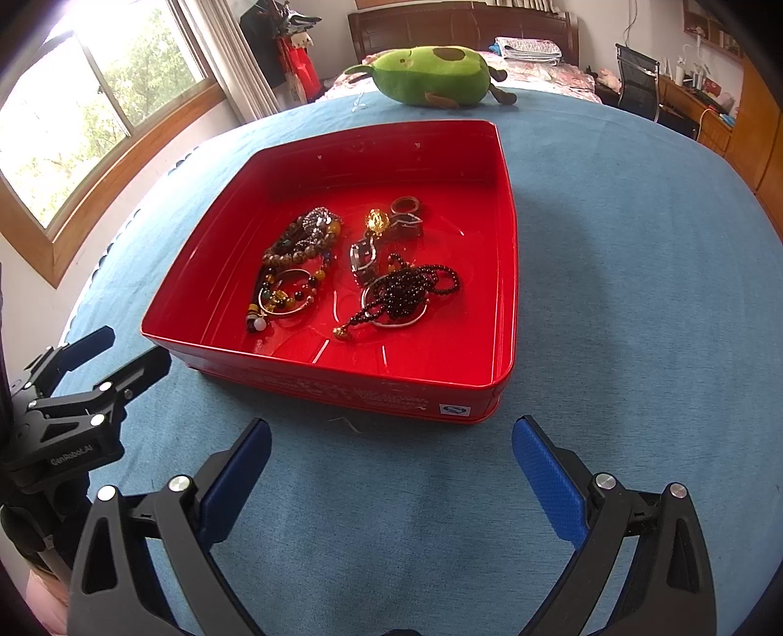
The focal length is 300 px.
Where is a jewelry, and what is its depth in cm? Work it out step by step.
Pixel: (398, 294)
Opposite edges: (376, 279), (410, 325)
Apparent span = sqrt((410 - 376)**2 + (325 - 279)**2) = 57 px
Actual span ~ 4.1 cm
Depth = focal length * actual span / apparent span = 300 * 4.1 / 57 = 21.6 cm
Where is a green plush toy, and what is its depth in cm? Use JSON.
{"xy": [422, 76], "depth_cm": 31.2}
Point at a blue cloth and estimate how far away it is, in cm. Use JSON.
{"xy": [373, 524], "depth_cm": 14.8}
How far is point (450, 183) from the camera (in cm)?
26.4
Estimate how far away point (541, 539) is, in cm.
12.5
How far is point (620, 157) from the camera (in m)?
0.249
